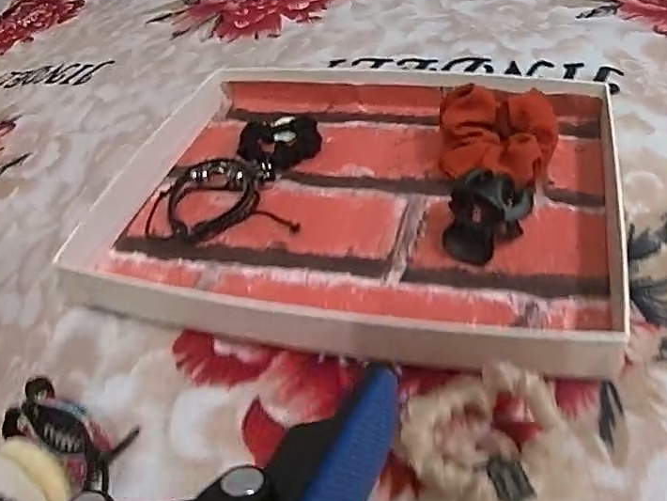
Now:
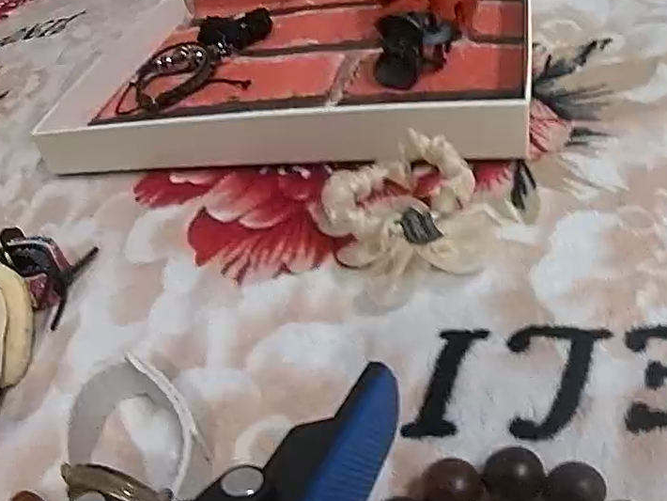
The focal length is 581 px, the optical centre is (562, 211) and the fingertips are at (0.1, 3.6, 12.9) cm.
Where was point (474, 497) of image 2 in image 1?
out of view
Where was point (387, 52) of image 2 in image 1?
[459, 221]
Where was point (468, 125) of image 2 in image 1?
[558, 354]
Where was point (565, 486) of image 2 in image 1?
out of view
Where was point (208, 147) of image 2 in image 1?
[260, 329]
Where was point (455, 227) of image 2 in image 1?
[546, 481]
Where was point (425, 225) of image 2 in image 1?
[517, 479]
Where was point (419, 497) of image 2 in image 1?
out of view
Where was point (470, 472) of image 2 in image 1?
out of view
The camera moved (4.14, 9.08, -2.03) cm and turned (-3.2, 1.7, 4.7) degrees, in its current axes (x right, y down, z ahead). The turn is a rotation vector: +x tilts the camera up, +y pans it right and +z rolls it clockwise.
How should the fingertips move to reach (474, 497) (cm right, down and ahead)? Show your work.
In image 1: out of view, so can't triangulate
Estimated depth ≈ 15.7 cm
Right of the camera ≈ -2.6 cm
Down from the camera ≈ 8.6 cm
Offset = (right, down, depth) − fingertips = (-2.6, 8.6, 15.7) − (0.1, 3.6, 12.9) = (-2.7, 5.0, 2.8) cm
Is that point where the fingertips would close? no
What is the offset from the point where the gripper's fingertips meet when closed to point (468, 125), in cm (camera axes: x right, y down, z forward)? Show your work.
In image 1: (558, 354)
Lens distortion: small
With the camera's turn undone = (558, 354) rotated by (3.2, -1.7, -4.7) degrees = (551, 321)
Shift in y = 321 − 125 = 196 px
Pixels from centre = 321 − 211 = 110 px
Depth = (focal length × move down − pixels from centre × move ahead) / shift = (581 × 9.08 − 110 × (-2.03)) / 196 = (5275.48 − (-223.3)) / 196 = 5498.78 / 196 = 28.1 cm
Right of the camera = (x − centre x) × depth / focal length = (468 − 562) × 28.1 / 581 = -4.5 cm
Down from the camera = (y − centre y) × depth / focal length = (125 − 211) × 28.1 / 581 = -4.2 cm
Offset = (right, down, depth) − fingertips = (-4.5, -4.2, 28.1) − (0.1, 3.6, 12.9) = (-4.6, -7.8, 15.2) cm
Is that point where the fingertips would close? no
